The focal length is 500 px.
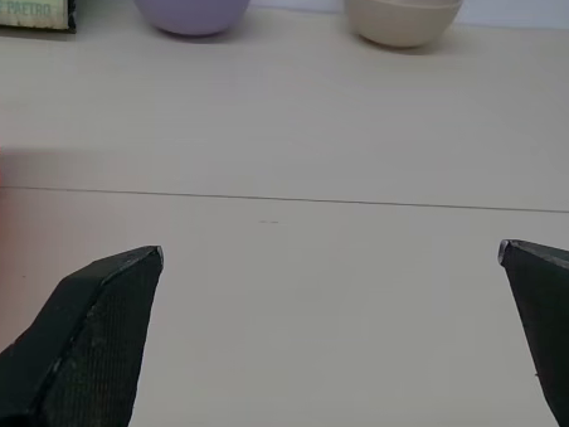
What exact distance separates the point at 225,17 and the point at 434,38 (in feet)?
0.788

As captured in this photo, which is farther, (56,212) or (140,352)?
(56,212)

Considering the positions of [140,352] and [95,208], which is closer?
[140,352]

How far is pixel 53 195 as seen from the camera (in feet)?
0.996

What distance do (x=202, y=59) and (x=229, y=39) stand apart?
0.210 feet

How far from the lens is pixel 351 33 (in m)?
0.596

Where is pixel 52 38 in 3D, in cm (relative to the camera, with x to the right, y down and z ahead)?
(-23.5, -17.7, 49.6)

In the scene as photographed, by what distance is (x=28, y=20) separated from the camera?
0.478 meters

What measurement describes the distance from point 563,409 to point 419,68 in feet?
1.647

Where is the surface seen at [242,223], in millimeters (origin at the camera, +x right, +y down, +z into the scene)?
(-25, 6, 301)

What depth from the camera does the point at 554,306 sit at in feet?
0.274

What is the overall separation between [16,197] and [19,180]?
0.71 inches

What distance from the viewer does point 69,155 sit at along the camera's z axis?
33.9cm

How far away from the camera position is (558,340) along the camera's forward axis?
3.22 inches

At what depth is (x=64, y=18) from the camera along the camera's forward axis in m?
0.483

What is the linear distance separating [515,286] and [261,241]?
0.203 meters

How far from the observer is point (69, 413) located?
0.204 ft

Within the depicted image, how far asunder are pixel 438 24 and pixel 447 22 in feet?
0.050

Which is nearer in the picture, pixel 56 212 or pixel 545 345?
pixel 545 345

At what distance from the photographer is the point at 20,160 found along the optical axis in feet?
1.078

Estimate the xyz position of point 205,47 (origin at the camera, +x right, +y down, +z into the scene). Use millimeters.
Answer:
(-82, -174, 516)
